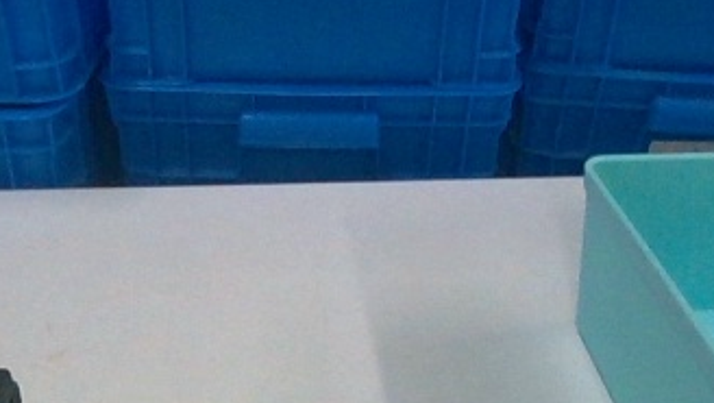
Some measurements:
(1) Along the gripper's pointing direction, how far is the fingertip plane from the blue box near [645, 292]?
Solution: The blue box near [645, 292] is 23.5 cm ahead.
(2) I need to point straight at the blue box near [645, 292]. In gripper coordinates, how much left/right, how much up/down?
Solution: Shift 13.9 cm right and 17.0 cm down.
